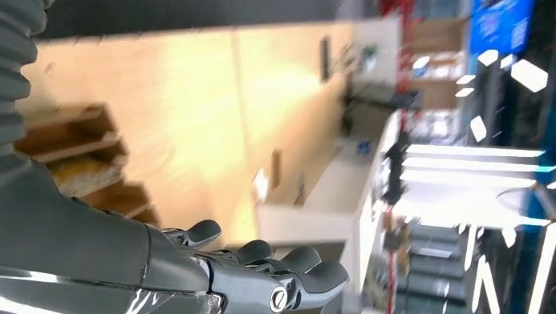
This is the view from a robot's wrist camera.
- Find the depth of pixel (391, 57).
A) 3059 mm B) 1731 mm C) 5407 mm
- B
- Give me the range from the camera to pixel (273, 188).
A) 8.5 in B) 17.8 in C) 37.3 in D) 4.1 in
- C
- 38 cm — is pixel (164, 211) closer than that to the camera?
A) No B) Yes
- A
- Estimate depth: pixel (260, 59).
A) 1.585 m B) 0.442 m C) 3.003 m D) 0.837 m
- D
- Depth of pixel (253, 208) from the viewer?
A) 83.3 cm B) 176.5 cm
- A
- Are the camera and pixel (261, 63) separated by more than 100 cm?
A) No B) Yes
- A
